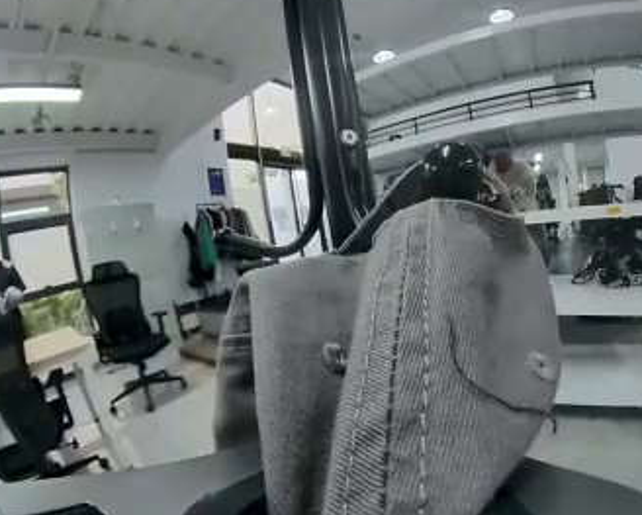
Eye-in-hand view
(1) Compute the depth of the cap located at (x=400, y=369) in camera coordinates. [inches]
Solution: about 2.4 inches
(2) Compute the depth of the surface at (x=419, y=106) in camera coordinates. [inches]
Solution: about 69.3 inches
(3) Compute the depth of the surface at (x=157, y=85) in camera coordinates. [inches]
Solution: about 105.4 inches
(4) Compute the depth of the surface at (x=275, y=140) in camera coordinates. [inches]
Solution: about 228.8 inches
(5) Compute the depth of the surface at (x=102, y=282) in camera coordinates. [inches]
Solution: about 89.7 inches
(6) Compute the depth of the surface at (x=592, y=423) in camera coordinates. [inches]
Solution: about 36.1 inches
